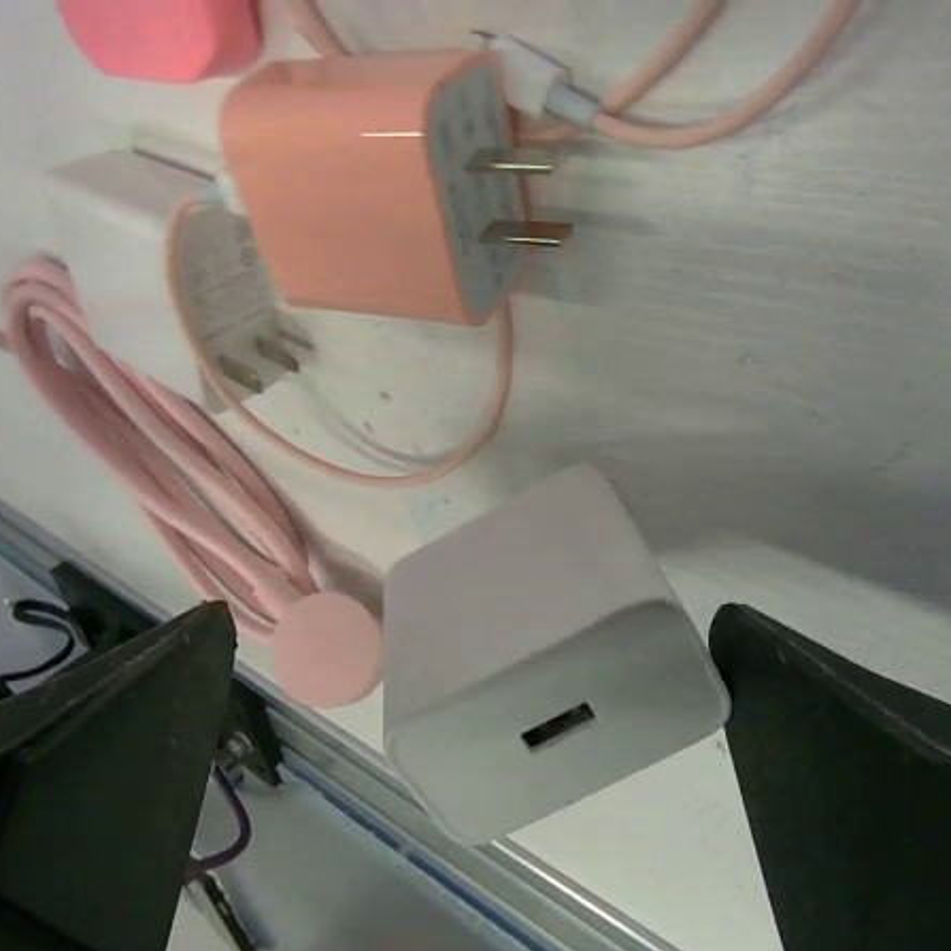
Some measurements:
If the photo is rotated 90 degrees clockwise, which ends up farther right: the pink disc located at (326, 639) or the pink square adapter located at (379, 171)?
the pink square adapter
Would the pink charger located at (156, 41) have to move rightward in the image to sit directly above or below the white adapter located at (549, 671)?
yes
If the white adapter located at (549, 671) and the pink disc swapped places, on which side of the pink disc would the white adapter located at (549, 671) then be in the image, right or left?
left
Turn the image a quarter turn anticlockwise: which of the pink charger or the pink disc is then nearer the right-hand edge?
the pink disc
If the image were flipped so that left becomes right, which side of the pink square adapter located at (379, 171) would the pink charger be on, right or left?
right
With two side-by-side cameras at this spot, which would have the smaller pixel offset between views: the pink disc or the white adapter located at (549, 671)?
the pink disc
